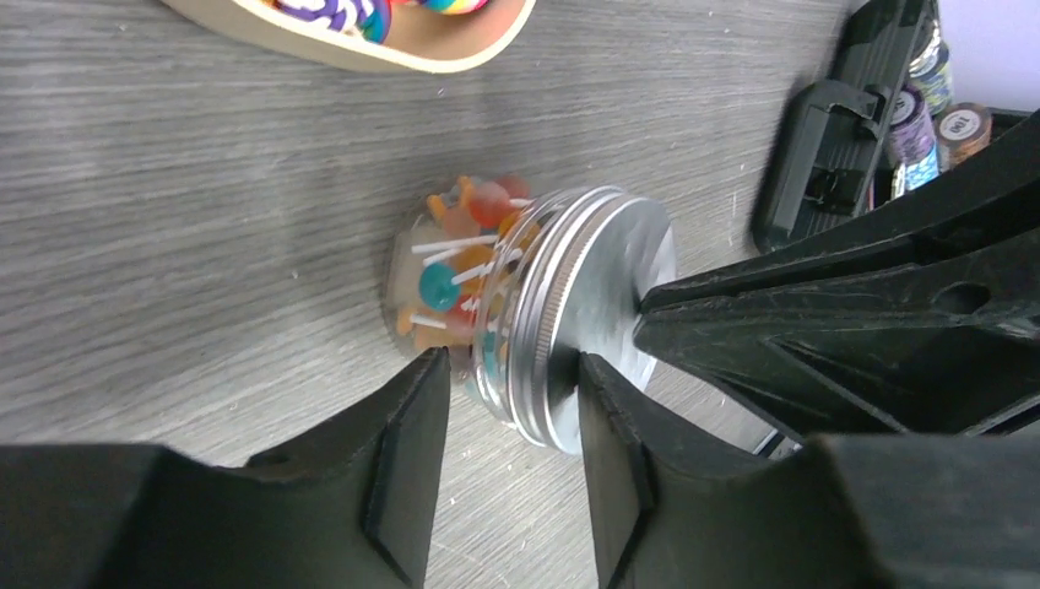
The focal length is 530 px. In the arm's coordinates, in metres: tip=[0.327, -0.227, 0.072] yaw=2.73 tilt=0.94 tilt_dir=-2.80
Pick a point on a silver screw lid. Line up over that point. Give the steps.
Silver screw lid: at (595, 307)
Spot straight below the gripper: (511, 361)
Error right in the picture ≈ 0.017 m
Error up in the picture ≈ 0.015 m
Picture right, in the arm's axes = (cos(yaw), sin(yaw)) = (cos(2.73), sin(2.73)) = (-0.916, 0.400)
Picture up, in the arm's axes = (-sin(yaw), cos(yaw)) = (-0.400, -0.916)
Move = error right × picture right + error up × picture up = 0.017 × (-0.916, 0.400) + 0.015 × (-0.400, -0.916) = (-0.022, -0.007) m
Goal = tip + move = (0.327, -0.227) + (-0.022, -0.007) = (0.305, -0.234) m
Distance to move = √((-0.022)² + (-0.007)²) = 0.023 m
Lined up to begin with (within 0.02 m)? 0.023 ≥ 0.02, so no
